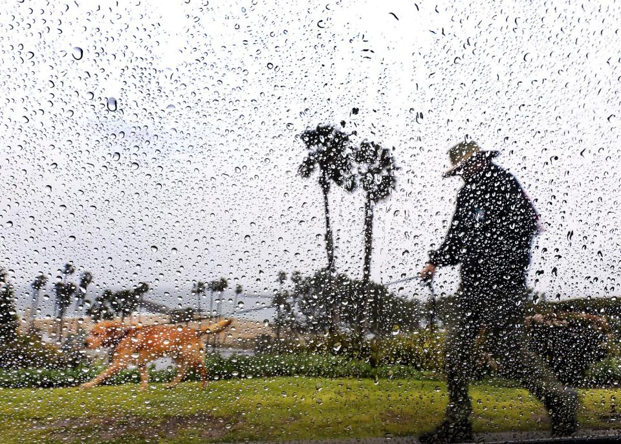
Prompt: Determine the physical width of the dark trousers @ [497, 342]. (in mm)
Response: 489 mm

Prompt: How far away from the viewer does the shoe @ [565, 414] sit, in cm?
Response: 361.0 cm

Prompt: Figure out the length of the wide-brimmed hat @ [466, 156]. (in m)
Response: 0.342 m

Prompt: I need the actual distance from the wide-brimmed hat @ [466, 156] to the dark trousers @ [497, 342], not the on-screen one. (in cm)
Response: 106.1 cm

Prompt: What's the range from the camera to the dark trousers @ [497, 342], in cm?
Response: 352.4 cm

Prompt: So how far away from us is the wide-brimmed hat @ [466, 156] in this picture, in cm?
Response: 350.2 cm

